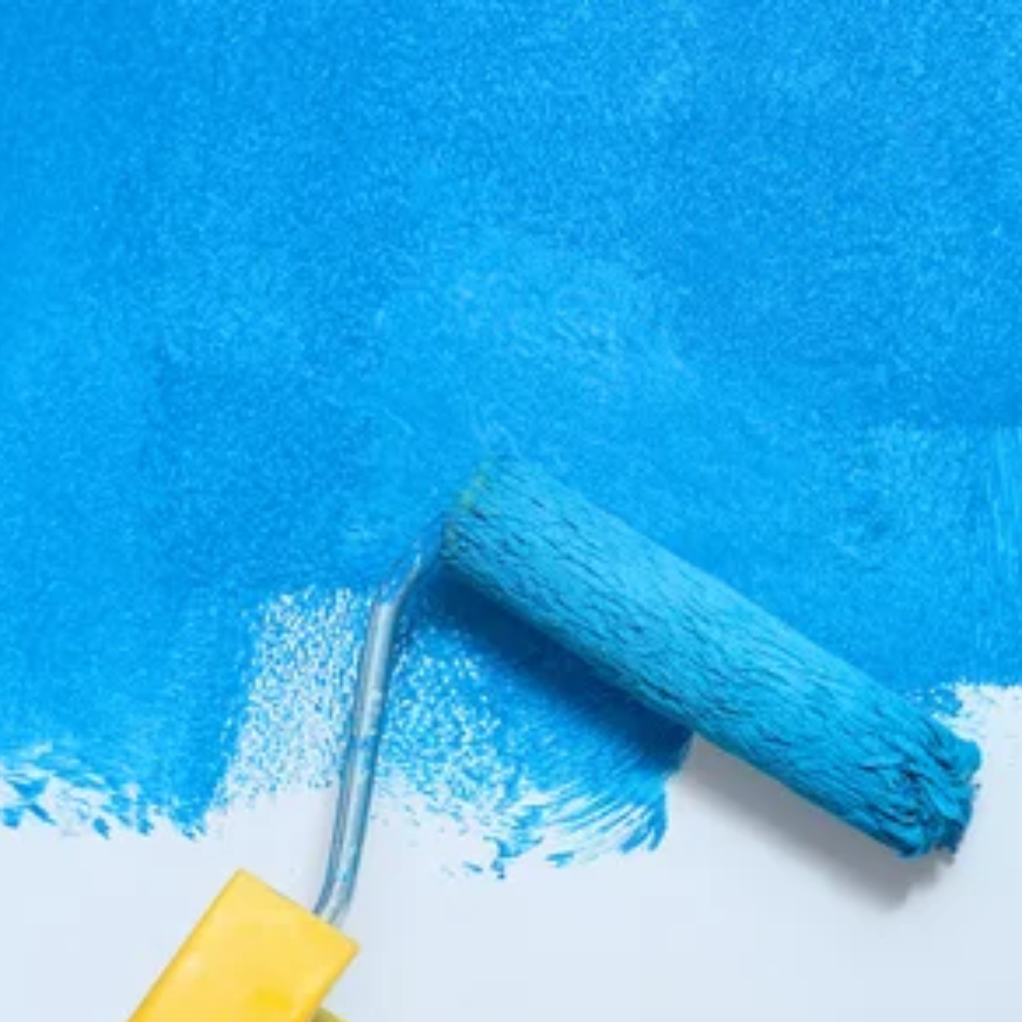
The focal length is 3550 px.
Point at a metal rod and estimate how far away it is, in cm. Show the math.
Position in the image: (369, 726)
Endpoints: (327, 922), (439, 523)
Size in pixels = sqrt((439 - 327)**2 + (922 - 523)**2) = 414 px
Actual size ~ 7.9 cm
Depth = focal length * actual size / size in pixels = 3550 * 7.9 / 414 = 67.7 cm
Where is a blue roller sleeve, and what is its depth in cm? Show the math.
Position in the image: (708, 659)
Endpoints: (463, 498), (967, 820)
Size in pixels = sqrt((967 - 463)**2 + (820 - 498)**2) = 598 px
Actual size ~ 11.2 cm
Depth = focal length * actual size / size in pixels = 3550 * 11.2 / 598 = 66.5 cm
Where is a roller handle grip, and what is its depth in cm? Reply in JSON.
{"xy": [183, 1020], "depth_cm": 60.6}
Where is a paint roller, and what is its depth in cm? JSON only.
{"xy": [306, 957], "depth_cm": 61.2}
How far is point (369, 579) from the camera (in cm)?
69.6
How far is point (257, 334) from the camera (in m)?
0.701
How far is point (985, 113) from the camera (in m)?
0.680
